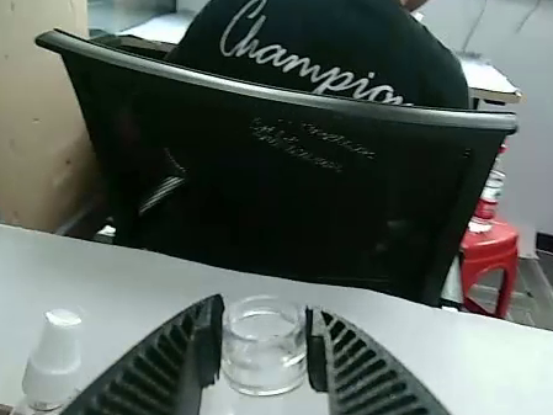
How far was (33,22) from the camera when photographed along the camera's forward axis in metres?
1.236

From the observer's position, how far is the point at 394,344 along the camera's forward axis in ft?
1.491

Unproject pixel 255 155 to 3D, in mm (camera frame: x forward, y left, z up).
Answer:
(610, 23, 57)

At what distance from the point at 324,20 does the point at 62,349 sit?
518 mm

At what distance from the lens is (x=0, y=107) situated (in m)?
1.181

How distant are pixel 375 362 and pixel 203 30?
648mm

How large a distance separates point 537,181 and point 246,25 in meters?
1.641

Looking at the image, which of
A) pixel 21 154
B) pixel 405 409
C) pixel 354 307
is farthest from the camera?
pixel 21 154

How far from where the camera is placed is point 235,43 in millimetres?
669

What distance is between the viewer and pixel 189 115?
596 mm

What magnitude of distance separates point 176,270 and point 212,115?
0.571ft

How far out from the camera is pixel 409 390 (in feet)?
0.320

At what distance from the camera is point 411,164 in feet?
1.851

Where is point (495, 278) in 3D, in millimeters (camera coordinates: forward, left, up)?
(1700, -679, -221)

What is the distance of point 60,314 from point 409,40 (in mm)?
530

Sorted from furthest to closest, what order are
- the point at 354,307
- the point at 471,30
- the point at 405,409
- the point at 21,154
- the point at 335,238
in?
the point at 471,30 > the point at 21,154 > the point at 335,238 > the point at 354,307 > the point at 405,409

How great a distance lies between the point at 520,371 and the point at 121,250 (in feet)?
1.212

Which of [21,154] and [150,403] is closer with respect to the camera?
[150,403]

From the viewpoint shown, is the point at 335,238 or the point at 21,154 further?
the point at 21,154

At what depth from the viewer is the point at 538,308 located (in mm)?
1690

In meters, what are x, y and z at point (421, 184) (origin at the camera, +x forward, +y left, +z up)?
(0.582, -0.153, 0.025)

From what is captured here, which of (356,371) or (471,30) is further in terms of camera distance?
(471,30)

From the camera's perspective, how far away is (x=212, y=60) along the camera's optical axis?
0.681 metres
